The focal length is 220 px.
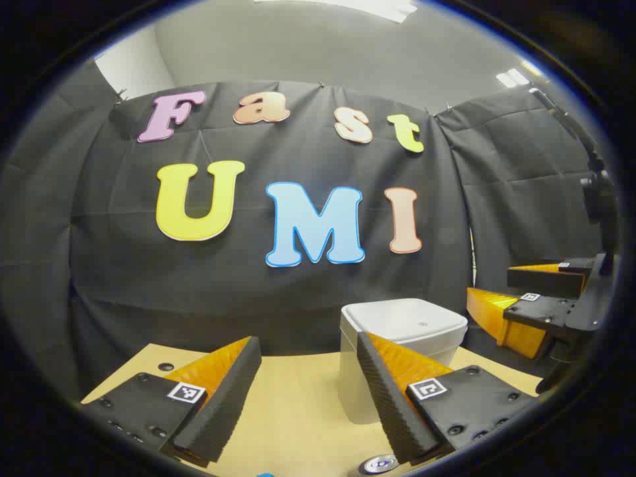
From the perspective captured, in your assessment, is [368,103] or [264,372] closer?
[264,372]

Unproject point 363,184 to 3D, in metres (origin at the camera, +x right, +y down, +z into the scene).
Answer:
(0.187, -0.250, 0.828)

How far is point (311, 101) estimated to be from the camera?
81.9 cm

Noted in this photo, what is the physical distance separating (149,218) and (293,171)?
23.68 inches

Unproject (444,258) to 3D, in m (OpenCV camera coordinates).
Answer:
(0.611, 0.098, 0.886)

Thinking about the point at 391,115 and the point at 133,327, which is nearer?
the point at 133,327

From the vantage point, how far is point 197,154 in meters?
0.690

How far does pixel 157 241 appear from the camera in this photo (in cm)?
62.6

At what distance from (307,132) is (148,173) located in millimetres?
700

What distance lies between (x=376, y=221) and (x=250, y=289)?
0.565m

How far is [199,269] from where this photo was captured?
2.153 feet

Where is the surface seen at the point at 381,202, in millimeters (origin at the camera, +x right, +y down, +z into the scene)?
(263, -170, 840)

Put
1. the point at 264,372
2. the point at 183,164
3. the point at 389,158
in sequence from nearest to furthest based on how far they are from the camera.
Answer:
the point at 264,372, the point at 183,164, the point at 389,158

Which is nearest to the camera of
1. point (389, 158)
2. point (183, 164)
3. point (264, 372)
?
point (264, 372)

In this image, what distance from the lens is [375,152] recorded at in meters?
0.859

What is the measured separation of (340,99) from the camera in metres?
0.873

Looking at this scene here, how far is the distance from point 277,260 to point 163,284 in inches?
17.74

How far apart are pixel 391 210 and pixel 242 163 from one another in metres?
0.629

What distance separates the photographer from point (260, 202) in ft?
2.394

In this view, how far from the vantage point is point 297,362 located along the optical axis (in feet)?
2.067

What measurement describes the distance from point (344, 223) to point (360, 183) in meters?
0.206

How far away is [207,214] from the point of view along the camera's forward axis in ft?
2.245

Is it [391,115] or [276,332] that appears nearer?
[276,332]
